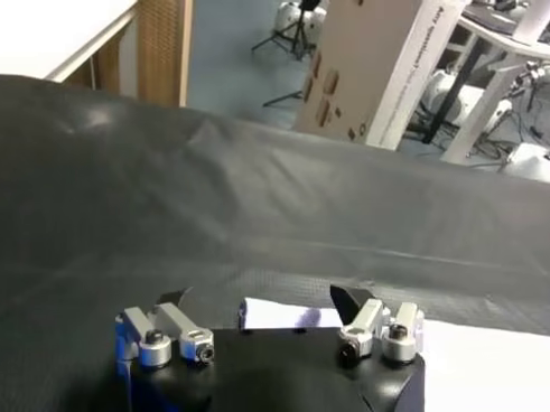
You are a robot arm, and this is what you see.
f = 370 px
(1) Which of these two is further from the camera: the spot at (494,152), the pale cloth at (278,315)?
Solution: the spot at (494,152)
